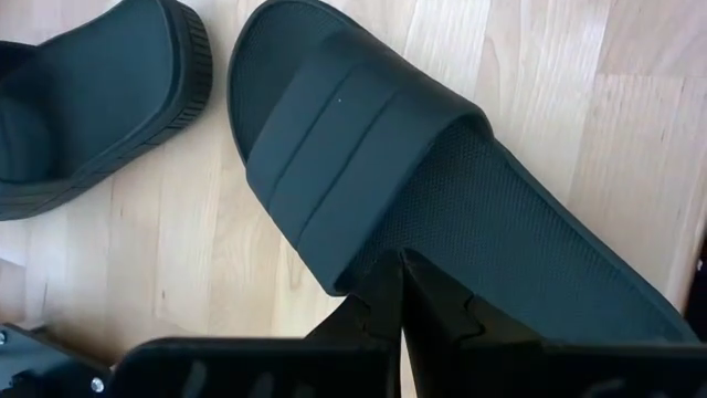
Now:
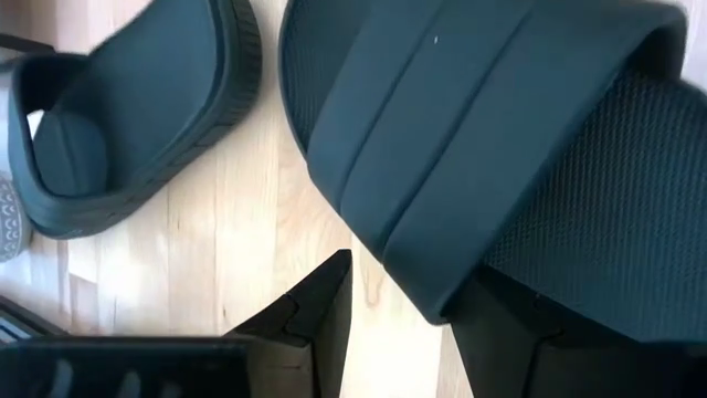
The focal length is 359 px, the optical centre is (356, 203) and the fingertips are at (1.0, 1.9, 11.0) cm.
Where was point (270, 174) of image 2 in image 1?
[213, 173]
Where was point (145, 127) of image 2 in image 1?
[95, 123]
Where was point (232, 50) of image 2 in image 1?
[186, 67]
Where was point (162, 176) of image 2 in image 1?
[109, 168]
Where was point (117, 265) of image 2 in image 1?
[51, 249]
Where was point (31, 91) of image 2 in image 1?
out of view
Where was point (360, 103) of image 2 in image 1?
[287, 137]
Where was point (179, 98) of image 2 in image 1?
[132, 102]
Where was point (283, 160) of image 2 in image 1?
[225, 163]
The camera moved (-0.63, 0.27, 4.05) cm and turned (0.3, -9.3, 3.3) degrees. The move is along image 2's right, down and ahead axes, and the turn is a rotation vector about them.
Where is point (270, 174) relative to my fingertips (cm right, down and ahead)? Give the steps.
In image 1: (213, 173)
Lens distortion: small
With the camera's turn undone = (213, 173) rotated by (-0.3, 9.3, -3.3) degrees = (276, 183)
Shift in y = 183 - 174 = 9 px, too small to triangulate
Depth ~ 18.6 cm
Right of the camera = (x - centre x) * depth / focal length = (270 - 356) * 18.6 / 359 = -4.5 cm
Down from the camera = (y - centre y) * depth / focal length = (174 - 203) * 18.6 / 359 = -1.5 cm
From the fingertips = (right, down, depth) - fingertips = (-4.5, -1.5, 18.6) - (1.0, 1.9, 11.0) = (-5.5, -3.4, 7.6) cm
Between the fingers? no
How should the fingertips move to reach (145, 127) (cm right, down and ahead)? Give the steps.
In image 1: (95, 123)
Lens distortion: small
With the camera's turn undone = (95, 123) rotated by (-0.3, 9.3, -3.3) degrees = (172, 145)
Shift in x = 172 - 145 = 27 px
Pixels from centre = 172 - 356 = -184 px
Depth = (focal length * move right - pixels from centre * move ahead) / shift = (359 * (-0.63) - (-184) * 4.05) / 27 = (-226.17 - (-745.2)) / 27 = 519.03 / 27 = 19.2 cm
Right of the camera = (x - centre x) * depth / focal length = (145 - 356) * 19.2 / 359 = -11.3 cm
Down from the camera = (y - centre y) * depth / focal length = (127 - 203) * 19.2 / 359 = -4.1 cm
From the fingertips = (right, down, depth) - fingertips = (-11.3, -4.1, 19.2) - (1.0, 1.9, 11.0) = (-12.3, -6.0, 8.2) cm
Between the fingers? no
